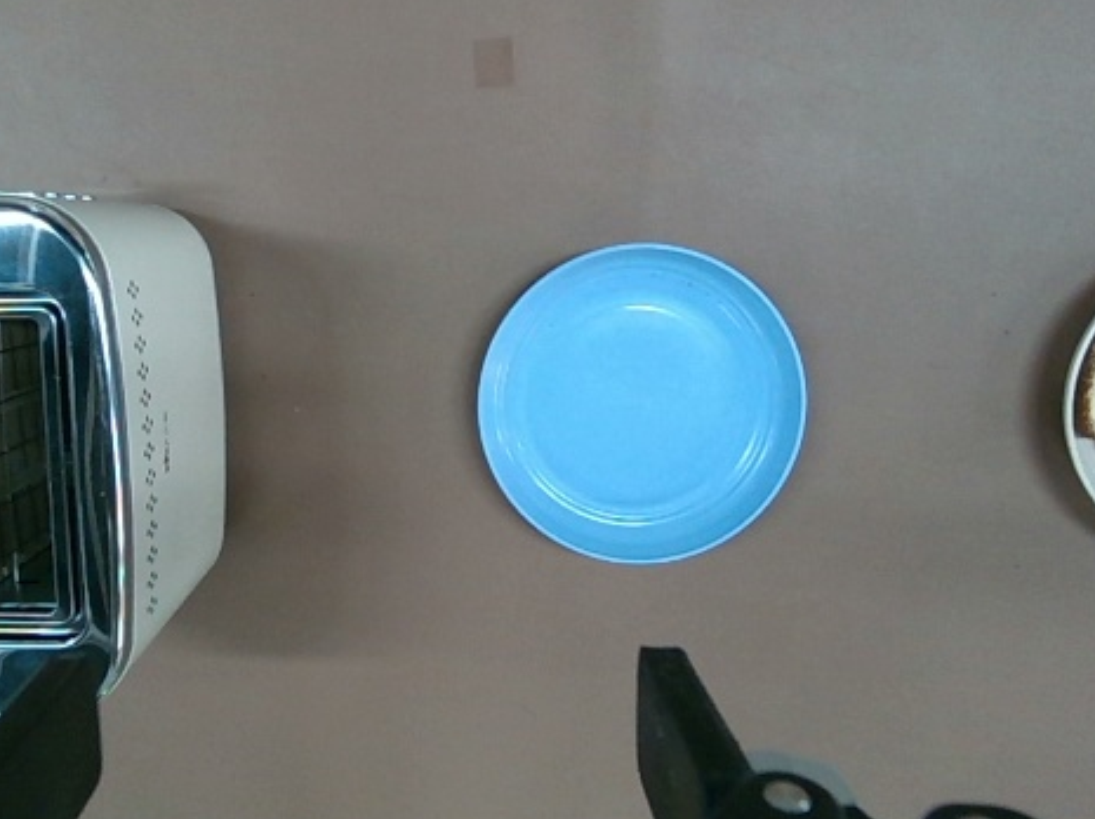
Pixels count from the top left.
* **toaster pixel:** [154, 434]
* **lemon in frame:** NO
